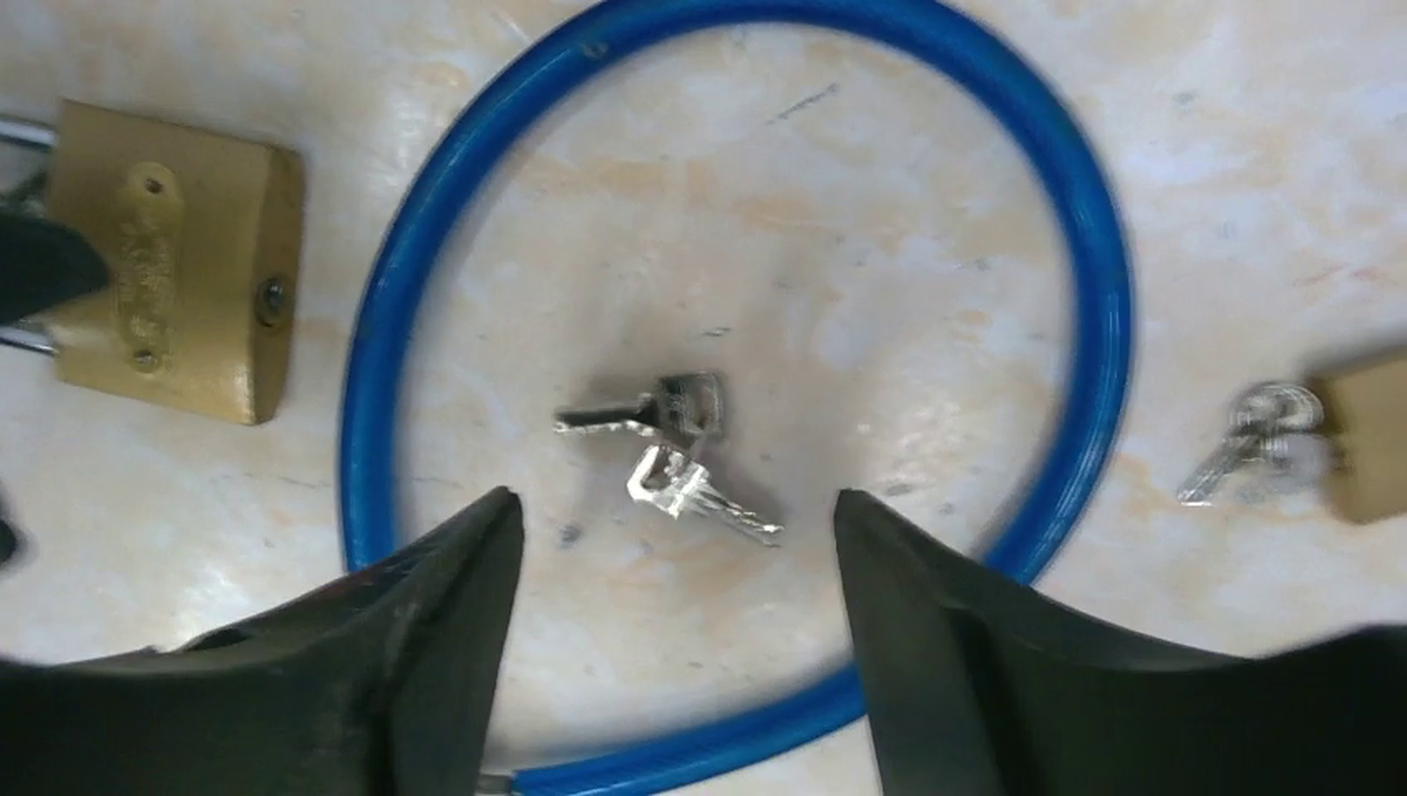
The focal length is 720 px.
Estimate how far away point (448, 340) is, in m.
0.180
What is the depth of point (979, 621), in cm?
8.0
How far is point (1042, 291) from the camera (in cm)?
16.9
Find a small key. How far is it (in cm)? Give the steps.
Pixel: (671, 485)
Edges: (636, 466), (782, 529)
Apparent size = sqrt((782 - 636)^2 + (529 - 466)^2) = 159 px
True size: about 4.1 cm
Distance = focal length * true size / apparent size = 720 * 4.1 / 159 = 18.6 cm
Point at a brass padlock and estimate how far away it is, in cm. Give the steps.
Pixel: (178, 194)
Edges: (140, 398), (196, 130)
Apparent size = sqrt((196 - 140)^2 + (398 - 130)^2) = 274 px
True size: about 6.5 cm
Distance = focal length * true size / apparent size = 720 * 6.5 / 274 = 17.1 cm
